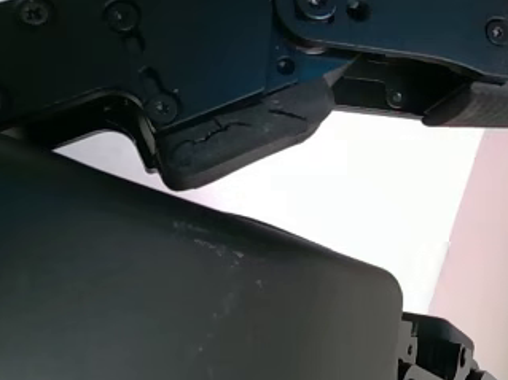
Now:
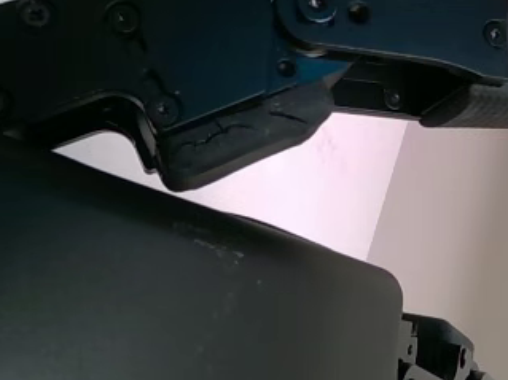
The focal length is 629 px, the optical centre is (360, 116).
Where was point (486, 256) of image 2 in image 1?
out of view
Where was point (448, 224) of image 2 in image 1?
out of view
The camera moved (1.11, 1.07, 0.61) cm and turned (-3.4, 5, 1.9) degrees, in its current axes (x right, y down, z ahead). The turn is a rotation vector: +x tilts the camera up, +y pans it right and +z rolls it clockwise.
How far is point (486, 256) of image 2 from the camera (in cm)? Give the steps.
Match in image 1: out of view, so can't triangulate
Estimated depth ~ 70.5 cm
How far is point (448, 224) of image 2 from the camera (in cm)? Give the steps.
Match in image 1: out of view, so can't triangulate
Estimated depth ~ 72.1 cm
